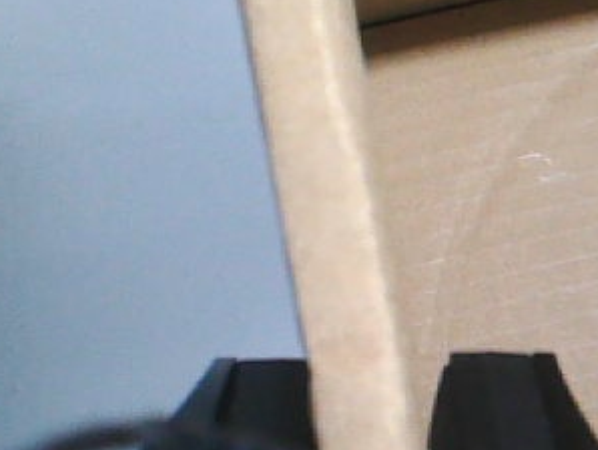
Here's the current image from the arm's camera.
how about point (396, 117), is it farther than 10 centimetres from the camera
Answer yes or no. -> yes
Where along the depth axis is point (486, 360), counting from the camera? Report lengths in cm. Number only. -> 10.5
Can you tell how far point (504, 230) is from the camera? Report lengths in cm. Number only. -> 30.3
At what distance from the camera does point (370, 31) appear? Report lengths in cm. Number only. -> 32.9
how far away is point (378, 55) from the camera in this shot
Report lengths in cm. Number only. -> 32.5
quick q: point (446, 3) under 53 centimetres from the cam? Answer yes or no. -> yes
